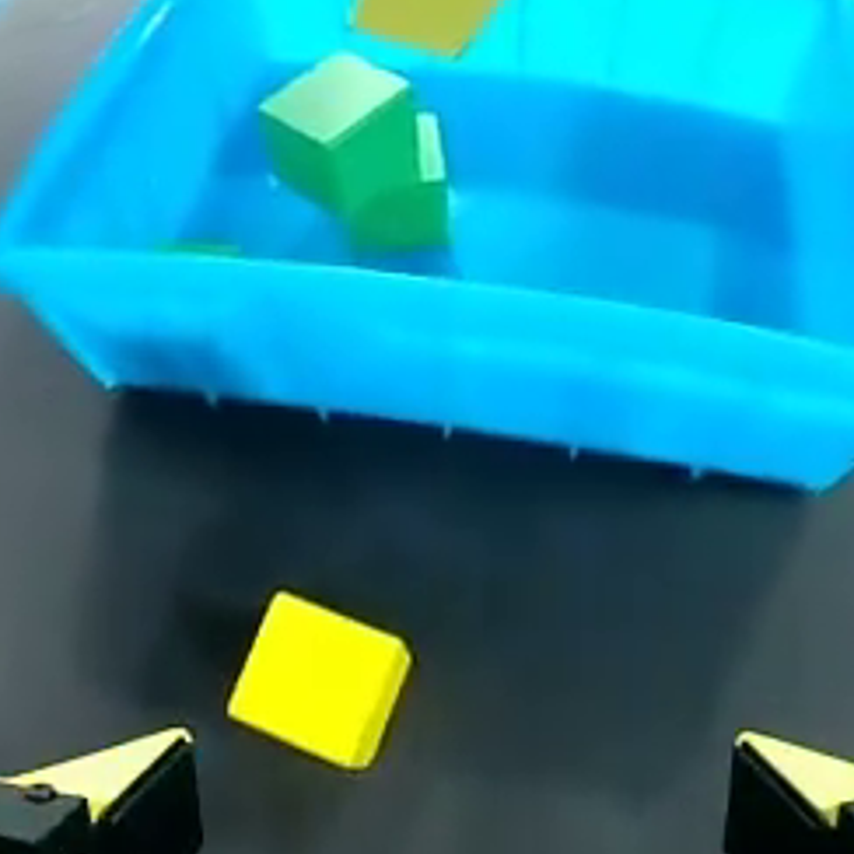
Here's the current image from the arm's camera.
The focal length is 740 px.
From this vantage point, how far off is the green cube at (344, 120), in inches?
Approximately 6.4in.

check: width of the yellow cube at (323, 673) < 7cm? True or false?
True.

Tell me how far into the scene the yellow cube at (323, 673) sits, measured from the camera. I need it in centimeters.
Approximately 15.3cm.

